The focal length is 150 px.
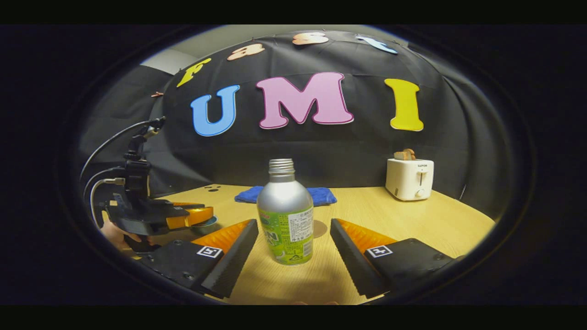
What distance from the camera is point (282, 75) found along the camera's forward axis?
1.524ft

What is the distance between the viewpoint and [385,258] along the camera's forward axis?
2.45 inches

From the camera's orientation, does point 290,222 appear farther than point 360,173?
No

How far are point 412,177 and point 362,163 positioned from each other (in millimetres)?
219

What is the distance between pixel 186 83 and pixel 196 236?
36.35 inches

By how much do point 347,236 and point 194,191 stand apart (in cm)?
76.0

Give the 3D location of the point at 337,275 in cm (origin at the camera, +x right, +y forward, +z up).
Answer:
(6.5, 15.8, -15.0)

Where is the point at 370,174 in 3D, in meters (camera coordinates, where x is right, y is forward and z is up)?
(0.326, 0.545, 0.022)

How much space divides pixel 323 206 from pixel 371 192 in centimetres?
21.9

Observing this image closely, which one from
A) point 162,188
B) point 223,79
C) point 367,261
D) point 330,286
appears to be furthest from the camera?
point 162,188

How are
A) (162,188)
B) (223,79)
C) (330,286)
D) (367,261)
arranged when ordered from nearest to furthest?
1. (367,261)
2. (330,286)
3. (223,79)
4. (162,188)

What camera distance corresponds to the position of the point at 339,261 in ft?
0.617

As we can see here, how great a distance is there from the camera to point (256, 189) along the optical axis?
1.972ft

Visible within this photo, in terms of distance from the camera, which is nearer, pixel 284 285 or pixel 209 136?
pixel 284 285

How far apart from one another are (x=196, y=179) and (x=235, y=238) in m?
0.826

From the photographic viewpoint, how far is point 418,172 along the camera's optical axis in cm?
32.8

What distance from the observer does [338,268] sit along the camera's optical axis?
17.3cm

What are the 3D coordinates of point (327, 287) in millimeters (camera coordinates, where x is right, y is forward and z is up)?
(48, 139, -156)

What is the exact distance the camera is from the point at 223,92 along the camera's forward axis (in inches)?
20.92

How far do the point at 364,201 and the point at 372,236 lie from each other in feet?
1.239

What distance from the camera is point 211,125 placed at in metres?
0.595

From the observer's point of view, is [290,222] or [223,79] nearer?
[290,222]

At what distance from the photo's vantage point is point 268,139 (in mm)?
575
